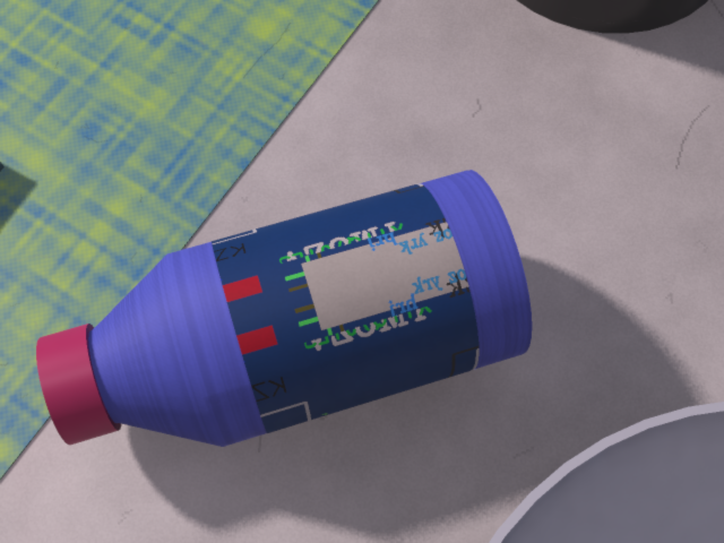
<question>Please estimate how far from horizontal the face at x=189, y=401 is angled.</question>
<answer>Roughly 55 deg</answer>
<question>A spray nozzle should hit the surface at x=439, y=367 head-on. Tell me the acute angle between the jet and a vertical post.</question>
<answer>Roughly 76 deg</answer>
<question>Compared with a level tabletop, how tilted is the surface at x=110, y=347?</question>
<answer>Roughly 30 deg</answer>
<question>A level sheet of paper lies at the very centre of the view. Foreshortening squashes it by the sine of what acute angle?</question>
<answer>Roughly 68 deg</answer>
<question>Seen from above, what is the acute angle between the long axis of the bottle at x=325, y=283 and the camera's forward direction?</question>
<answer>Roughly 71 deg</answer>
